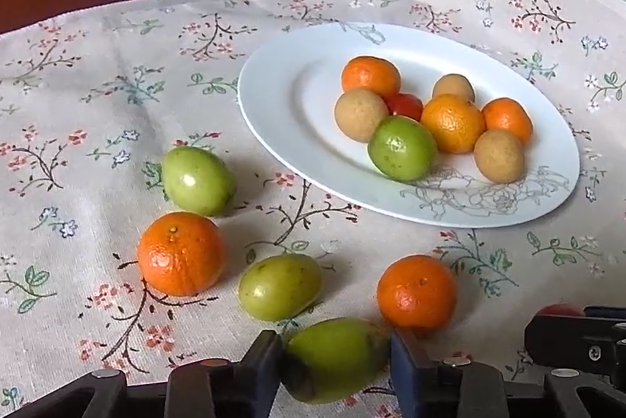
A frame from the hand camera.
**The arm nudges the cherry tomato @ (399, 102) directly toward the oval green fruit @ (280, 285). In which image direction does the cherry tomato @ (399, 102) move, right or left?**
Left

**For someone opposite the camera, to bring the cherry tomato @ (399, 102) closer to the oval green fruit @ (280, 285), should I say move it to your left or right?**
Right

